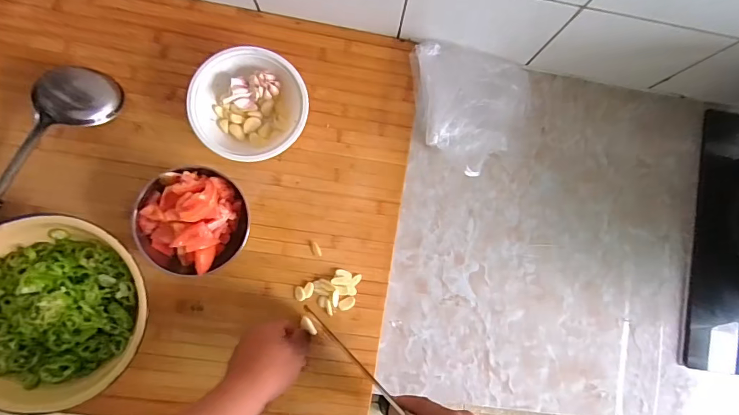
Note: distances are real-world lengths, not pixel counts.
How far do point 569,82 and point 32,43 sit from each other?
766 mm

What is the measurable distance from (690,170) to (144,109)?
32.23 inches

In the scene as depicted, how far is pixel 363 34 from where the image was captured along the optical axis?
596 mm

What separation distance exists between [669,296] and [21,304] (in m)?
0.877

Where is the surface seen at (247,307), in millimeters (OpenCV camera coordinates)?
(-162, 134, 568)

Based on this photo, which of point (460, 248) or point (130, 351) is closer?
point (130, 351)

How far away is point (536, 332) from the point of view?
0.609 m

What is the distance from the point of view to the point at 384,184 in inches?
22.87

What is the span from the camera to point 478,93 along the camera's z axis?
0.580 m

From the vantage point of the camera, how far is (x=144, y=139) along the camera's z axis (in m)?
0.582

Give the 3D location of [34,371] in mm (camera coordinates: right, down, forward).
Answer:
(-394, 194, 514)

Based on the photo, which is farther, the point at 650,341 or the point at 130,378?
the point at 650,341

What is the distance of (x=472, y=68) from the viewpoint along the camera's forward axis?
587 mm

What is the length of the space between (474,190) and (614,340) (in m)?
0.316

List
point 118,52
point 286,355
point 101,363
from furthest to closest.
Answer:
point 118,52, point 101,363, point 286,355

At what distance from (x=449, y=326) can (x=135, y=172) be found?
19.14 inches

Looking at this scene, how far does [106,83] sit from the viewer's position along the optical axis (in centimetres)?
56.4

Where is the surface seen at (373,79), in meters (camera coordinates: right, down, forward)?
(0.007, -0.183, 0.595)

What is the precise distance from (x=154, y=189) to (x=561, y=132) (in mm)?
576

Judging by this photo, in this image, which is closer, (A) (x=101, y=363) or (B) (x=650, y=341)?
(A) (x=101, y=363)

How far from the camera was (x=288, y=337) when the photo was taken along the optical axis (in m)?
0.513

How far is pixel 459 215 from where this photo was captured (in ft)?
1.998

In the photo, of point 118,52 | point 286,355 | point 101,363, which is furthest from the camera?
point 118,52
